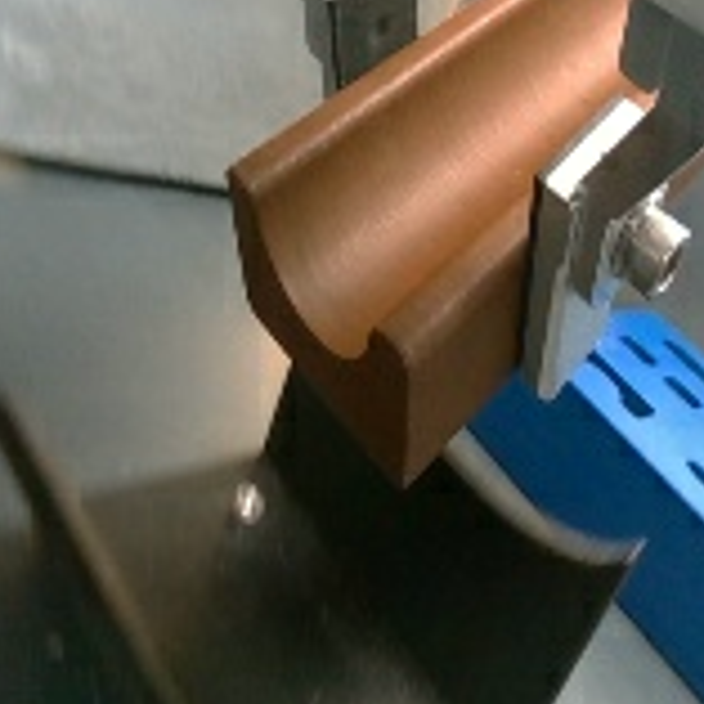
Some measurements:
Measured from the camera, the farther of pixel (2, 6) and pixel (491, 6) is pixel (2, 6).
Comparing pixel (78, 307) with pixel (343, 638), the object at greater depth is pixel (78, 307).
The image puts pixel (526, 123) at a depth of 5.7 in.
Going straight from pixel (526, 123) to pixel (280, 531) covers 5.2 in.
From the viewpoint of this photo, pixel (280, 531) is 9.1 in away.
